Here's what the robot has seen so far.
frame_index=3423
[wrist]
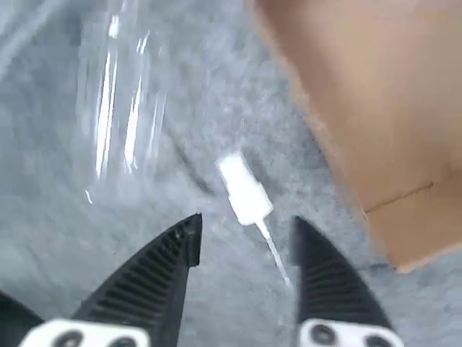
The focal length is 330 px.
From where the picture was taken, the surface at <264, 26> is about 7.0 inches away.
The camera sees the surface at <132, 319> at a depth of 3.2 inches.
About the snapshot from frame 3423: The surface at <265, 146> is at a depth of 8.0 inches.
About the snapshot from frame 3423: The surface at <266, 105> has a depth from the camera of 7.7 inches.
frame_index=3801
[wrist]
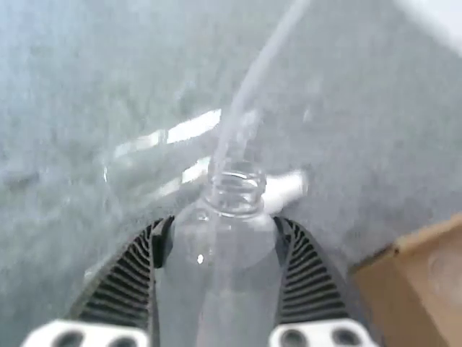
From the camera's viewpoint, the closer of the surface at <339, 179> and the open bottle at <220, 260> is the open bottle at <220, 260>.
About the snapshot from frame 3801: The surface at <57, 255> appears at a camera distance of 7.8 inches.
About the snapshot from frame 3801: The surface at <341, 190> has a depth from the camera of 9.8 inches.
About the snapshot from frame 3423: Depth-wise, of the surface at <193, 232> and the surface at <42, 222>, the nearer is the surface at <193, 232>.
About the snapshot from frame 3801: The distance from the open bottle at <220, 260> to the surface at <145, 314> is 1.9 inches.
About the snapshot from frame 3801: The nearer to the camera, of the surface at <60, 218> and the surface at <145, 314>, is the surface at <145, 314>.
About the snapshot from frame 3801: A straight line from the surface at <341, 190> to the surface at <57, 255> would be 7.8 inches long.
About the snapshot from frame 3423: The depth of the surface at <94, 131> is 7.8 inches.
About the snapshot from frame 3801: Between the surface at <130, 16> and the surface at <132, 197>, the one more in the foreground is the surface at <132, 197>.
